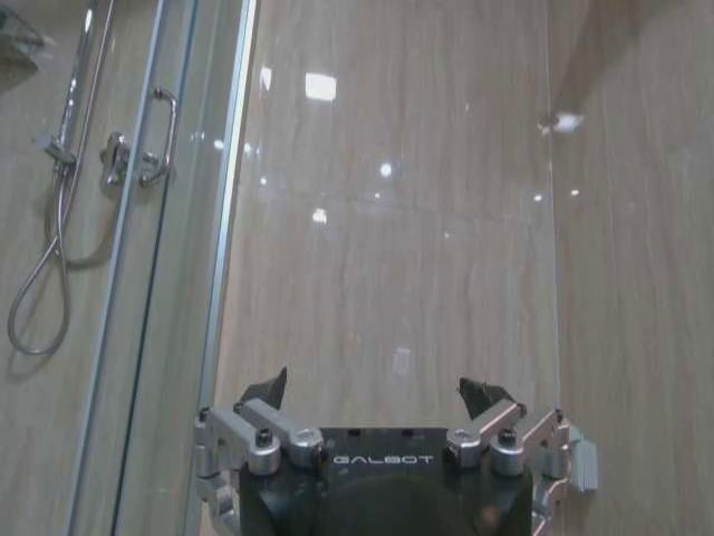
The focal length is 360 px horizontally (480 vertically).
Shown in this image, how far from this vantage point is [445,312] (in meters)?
1.12

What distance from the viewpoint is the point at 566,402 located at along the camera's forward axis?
3.470ft

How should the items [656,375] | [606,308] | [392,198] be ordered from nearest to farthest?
[656,375] → [606,308] → [392,198]

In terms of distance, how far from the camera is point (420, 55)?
4.056 ft

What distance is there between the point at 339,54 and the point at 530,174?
711 mm

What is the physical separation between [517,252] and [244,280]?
2.826 feet

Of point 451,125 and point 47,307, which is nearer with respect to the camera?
point 47,307

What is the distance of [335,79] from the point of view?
3.882ft

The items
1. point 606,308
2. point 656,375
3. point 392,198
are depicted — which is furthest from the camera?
point 392,198

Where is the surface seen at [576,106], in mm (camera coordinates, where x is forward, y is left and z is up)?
(1134, -688, 401)

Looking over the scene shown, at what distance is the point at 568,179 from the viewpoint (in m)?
1.15

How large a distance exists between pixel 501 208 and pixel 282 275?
2.390ft

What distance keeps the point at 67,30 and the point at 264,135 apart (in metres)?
0.60

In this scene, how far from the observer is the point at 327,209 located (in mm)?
1127

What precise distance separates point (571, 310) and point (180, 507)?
1.17 metres

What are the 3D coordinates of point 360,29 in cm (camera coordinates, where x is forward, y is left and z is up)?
(121.9, -0.8, 62.3)

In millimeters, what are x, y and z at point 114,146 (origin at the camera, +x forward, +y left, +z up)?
(995, 671, 266)

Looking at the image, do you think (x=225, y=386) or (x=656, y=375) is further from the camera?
(x=225, y=386)

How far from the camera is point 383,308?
1100 millimetres

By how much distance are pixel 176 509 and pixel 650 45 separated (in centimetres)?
145.0

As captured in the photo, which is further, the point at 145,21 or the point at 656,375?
the point at 145,21

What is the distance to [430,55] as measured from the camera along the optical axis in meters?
1.24

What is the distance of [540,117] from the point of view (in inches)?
49.66
